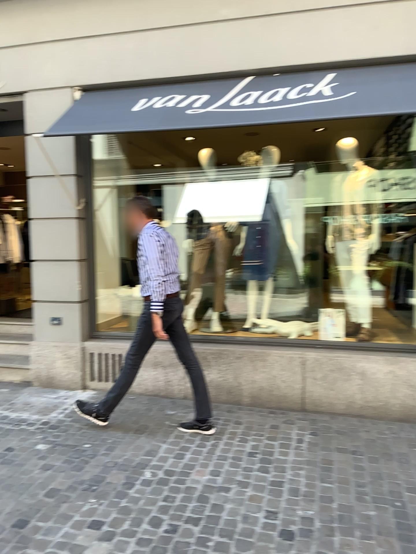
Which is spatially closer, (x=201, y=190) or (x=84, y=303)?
(x=84, y=303)

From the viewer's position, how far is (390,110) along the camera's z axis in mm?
3174

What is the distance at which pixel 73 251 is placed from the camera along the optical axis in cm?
450

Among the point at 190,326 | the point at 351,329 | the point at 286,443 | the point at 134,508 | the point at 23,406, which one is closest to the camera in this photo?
the point at 134,508

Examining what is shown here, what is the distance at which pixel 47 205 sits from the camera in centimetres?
448

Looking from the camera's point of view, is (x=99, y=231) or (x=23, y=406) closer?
(x=23, y=406)

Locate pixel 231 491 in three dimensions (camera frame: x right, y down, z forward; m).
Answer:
(0.14, 1.30, 2.79)

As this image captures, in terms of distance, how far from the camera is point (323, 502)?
2.70 metres

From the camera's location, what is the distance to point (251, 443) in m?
3.40

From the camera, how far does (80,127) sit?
3914mm

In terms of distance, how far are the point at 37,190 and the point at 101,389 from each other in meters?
2.03

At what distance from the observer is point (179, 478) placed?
2.93 meters

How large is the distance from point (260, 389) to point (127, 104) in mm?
2767

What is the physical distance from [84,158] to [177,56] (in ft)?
4.29

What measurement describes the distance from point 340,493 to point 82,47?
4.21 meters

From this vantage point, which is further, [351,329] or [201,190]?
[201,190]

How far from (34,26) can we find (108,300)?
9.05 feet

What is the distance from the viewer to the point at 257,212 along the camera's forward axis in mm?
4688

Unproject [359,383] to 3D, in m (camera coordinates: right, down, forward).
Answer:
(1.28, 0.92, 3.94)

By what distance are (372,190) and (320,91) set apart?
44.3 inches

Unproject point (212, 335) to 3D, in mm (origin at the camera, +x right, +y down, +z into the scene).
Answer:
(33, 572, 4414)

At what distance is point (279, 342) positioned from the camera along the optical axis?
13.7ft

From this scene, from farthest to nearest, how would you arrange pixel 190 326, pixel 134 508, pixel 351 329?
pixel 190 326, pixel 351 329, pixel 134 508
